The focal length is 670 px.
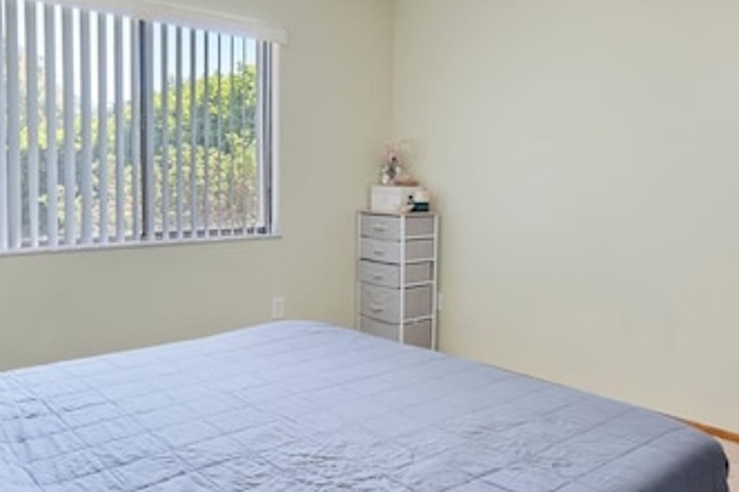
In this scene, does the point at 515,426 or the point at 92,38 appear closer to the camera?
the point at 515,426

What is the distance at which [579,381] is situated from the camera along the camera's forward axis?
367 cm

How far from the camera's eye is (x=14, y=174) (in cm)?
316

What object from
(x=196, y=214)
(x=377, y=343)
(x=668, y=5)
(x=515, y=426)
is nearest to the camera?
(x=515, y=426)

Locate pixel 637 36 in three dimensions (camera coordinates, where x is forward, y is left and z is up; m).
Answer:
(3.27, -1.38, 1.07)

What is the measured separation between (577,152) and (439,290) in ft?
4.36

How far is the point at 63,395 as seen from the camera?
1963mm

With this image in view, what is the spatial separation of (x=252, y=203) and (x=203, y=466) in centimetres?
264

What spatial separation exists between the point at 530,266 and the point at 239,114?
1924 mm

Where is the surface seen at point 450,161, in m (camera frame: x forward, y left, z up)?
(4.27, -0.54, 0.56)

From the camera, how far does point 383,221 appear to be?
14.0 feet

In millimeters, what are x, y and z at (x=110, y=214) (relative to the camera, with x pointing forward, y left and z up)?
(3456, 1298, 168)

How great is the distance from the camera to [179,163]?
3.70 meters

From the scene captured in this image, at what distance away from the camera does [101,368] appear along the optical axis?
2.21 metres

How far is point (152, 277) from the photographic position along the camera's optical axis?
3628 millimetres

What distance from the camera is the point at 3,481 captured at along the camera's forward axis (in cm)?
139

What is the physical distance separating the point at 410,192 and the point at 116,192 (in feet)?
5.73

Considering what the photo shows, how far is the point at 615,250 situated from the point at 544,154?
68 cm

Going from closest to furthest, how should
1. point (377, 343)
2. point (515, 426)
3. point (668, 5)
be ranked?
point (515, 426)
point (377, 343)
point (668, 5)

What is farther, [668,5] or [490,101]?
[490,101]

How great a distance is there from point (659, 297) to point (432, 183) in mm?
1663

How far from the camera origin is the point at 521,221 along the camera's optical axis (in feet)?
12.8

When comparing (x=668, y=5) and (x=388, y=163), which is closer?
(x=668, y=5)
